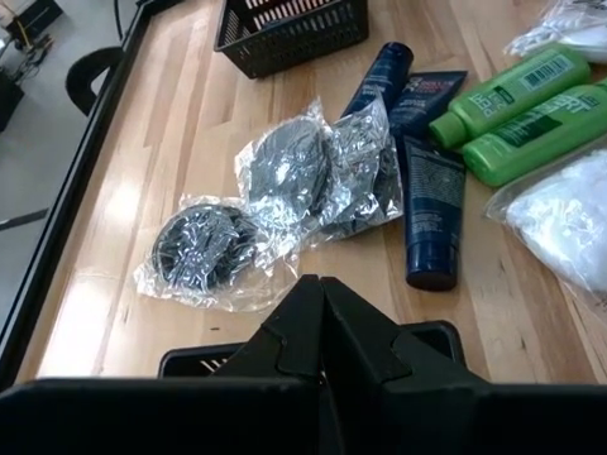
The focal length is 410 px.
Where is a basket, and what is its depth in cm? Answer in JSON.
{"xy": [277, 33], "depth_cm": 38.1}
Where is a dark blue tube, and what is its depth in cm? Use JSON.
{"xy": [385, 80], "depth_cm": 31.9}
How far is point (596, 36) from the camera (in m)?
0.264
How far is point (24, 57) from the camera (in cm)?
362.9
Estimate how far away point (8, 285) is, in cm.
198.3
